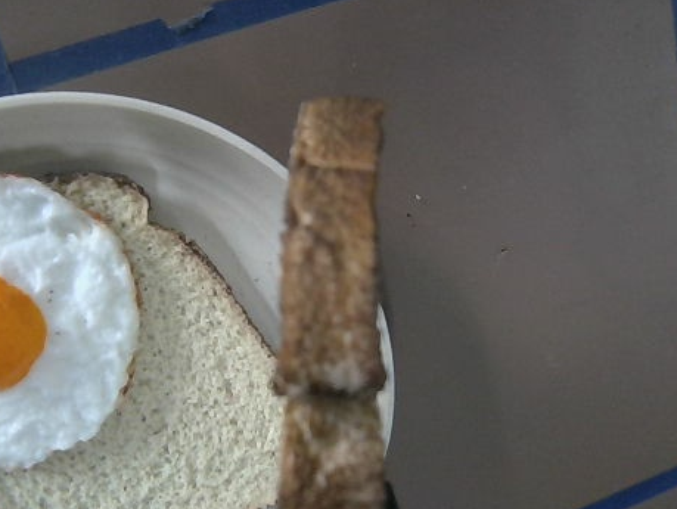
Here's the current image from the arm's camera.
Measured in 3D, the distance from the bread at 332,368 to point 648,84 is 8.6 inches.
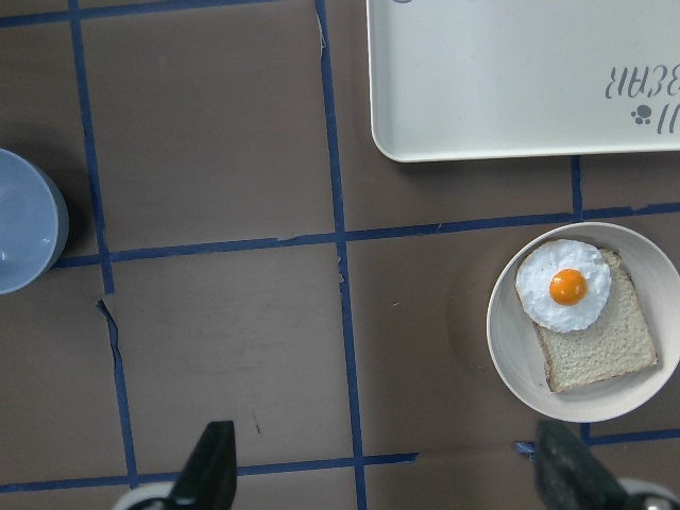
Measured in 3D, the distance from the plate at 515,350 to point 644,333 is 4.9 inches.
